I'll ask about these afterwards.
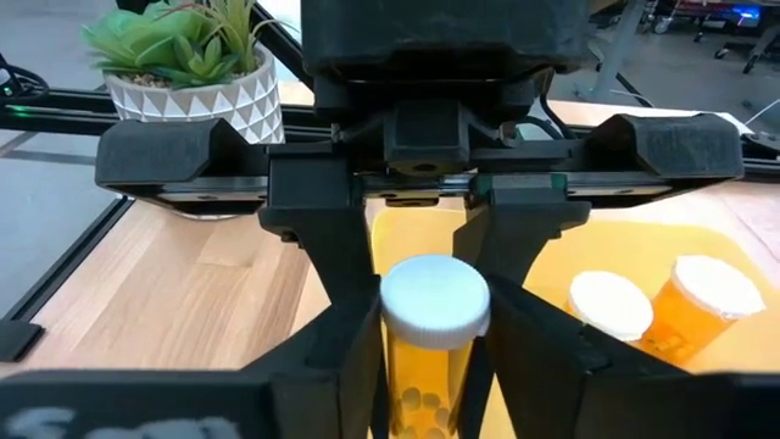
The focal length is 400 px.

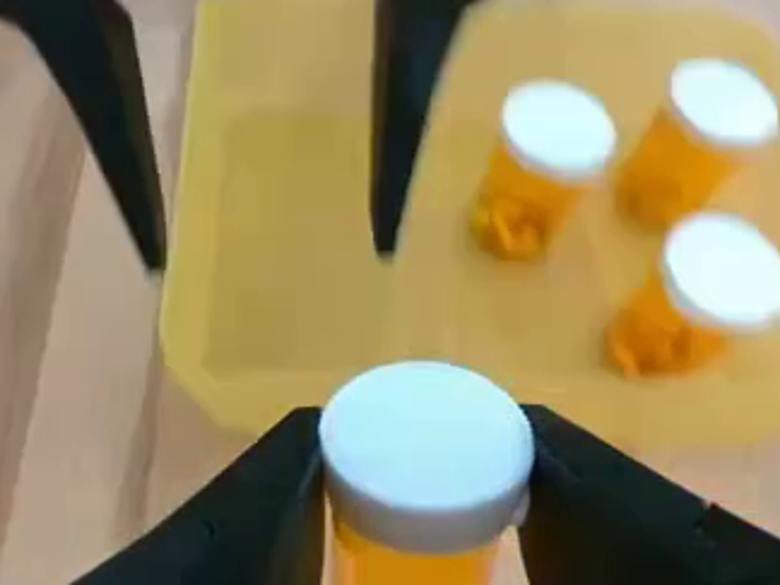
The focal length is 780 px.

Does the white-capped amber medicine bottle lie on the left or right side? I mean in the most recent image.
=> right
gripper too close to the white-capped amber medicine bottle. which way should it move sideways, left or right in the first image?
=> left
